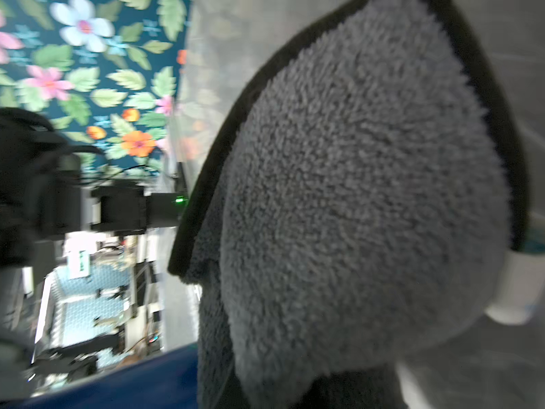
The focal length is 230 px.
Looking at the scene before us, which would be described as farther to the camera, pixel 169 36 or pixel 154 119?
pixel 154 119

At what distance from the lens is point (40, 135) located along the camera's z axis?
145mm

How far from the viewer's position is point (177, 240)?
0.083 meters

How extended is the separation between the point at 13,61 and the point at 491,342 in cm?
75.9

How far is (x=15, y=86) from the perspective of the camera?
459 millimetres

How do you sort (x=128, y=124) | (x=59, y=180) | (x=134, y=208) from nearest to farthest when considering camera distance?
1. (x=59, y=180)
2. (x=134, y=208)
3. (x=128, y=124)

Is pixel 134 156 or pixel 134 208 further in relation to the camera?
pixel 134 156

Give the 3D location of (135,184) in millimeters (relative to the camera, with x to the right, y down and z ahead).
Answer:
(-240, -33, 390)

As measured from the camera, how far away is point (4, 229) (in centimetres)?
11.8

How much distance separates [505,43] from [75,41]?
654 mm

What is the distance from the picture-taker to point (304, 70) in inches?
2.35

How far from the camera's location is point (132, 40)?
18.63 inches

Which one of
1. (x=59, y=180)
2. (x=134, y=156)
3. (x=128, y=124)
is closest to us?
(x=59, y=180)

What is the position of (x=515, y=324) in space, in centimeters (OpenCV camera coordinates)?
(8.1, 3.8, 8.1)

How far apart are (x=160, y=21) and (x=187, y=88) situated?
19.2cm

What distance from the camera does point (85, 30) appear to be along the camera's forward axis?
433 millimetres

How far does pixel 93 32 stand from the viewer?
440mm

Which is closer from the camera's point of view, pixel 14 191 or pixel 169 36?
pixel 14 191

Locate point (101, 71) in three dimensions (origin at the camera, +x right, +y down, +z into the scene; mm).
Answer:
(-388, -281, 493)

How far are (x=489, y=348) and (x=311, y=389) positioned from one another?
7.0 centimetres

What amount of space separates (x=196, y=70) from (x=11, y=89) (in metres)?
0.452

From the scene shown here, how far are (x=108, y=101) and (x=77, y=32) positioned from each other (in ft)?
0.461

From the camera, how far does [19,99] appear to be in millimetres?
477
